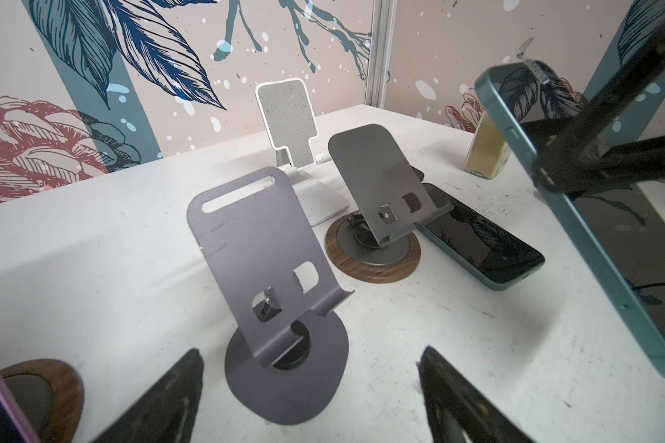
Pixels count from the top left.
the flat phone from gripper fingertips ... 23.7 cm.
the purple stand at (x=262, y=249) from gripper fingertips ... 5.6 cm.
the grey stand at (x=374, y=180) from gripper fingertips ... 14.8 cm.
